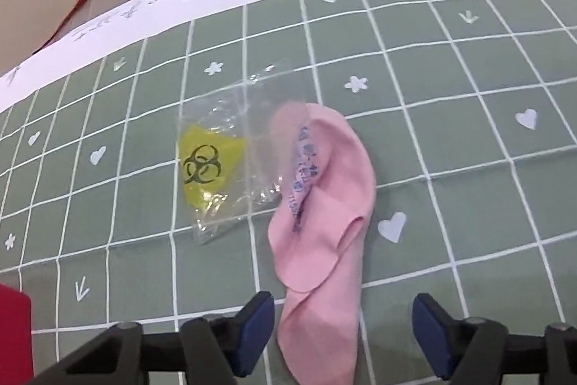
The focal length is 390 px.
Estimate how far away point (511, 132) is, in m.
0.200
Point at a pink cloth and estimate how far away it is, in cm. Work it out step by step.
Pixel: (319, 225)
Edges: (271, 245), (362, 256)
Size in pixels = √((362 − 271)² + (256 − 245)²) = 92 px
Physical size ≈ 4.1 cm
Distance = focal length × physical size ÷ size in pixels = 390 × 4.1 ÷ 92 = 17.4 cm
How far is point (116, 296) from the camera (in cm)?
18.9
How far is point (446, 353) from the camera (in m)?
0.105
